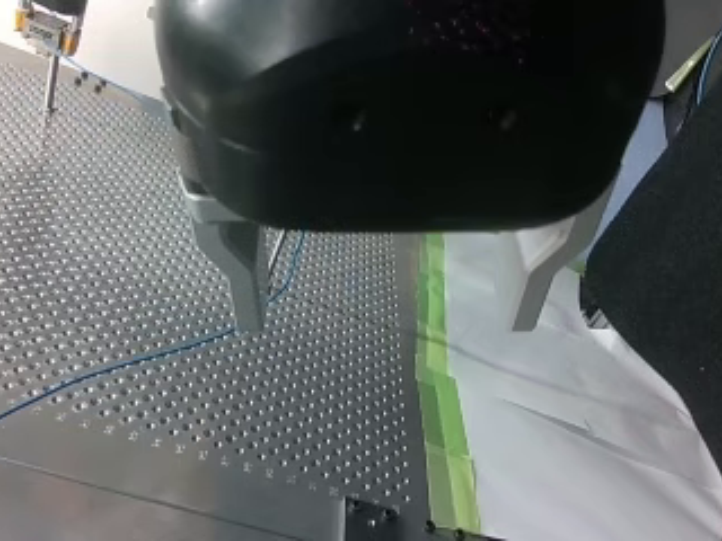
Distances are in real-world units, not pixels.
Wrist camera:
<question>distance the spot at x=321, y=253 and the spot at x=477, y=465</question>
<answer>13.7 inches</answer>
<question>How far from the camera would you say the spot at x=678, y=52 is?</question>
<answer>57.4 inches</answer>
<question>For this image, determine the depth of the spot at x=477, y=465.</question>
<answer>27.6 inches</answer>
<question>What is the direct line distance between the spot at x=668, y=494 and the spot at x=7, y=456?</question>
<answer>27.5 inches</answer>
